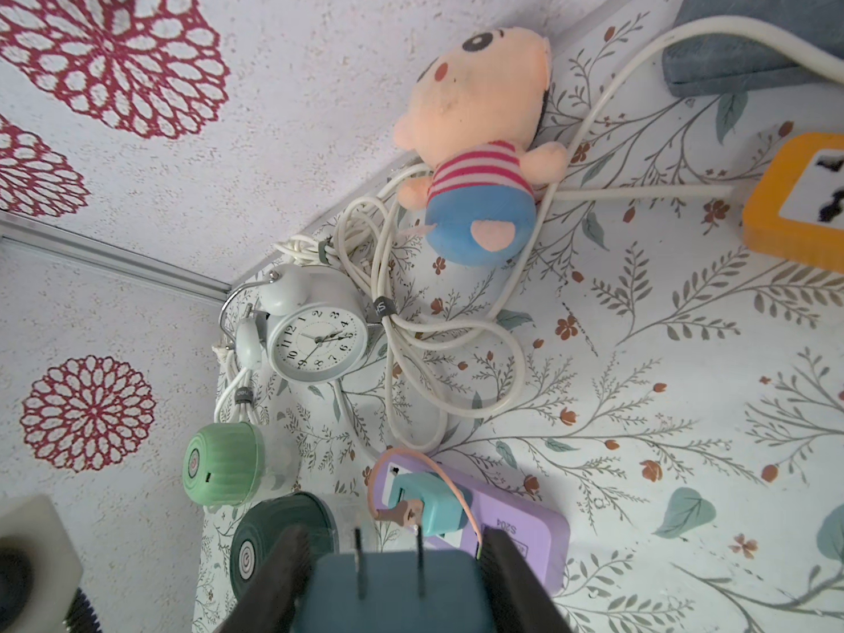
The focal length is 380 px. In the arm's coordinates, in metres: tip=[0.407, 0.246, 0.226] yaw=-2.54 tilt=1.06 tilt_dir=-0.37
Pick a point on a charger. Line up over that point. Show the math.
Charger: at (386, 616)
Where the gripper would land: (398, 553)
Error right in the picture ~ 0.009 m, ignoring height (the point only appears left of the landing spot because of the viewpoint)
Error up in the picture ~ -0.008 m
Picture right, in the arm's axes = (cos(yaw), sin(yaw)) = (cos(-2.54), sin(-2.54)) = (-0.824, -0.566)
Picture up, in the arm's axes = (-sin(yaw), cos(yaw)) = (0.566, -0.824)
Move = error right * picture right + error up * picture up = 0.009 * (-0.824, -0.566) + (-0.008) * (0.566, -0.824) = (-0.012, 0.001) m
Target = tip + move = (0.407, 0.246) + (-0.012, 0.001) = (0.395, 0.247) m
Length of the move = sqrt((-0.012)**2 + 0.001**2) = 0.012 m
Lined up before moving (within 0.02 m)? 0.012 < 0.02, so yes
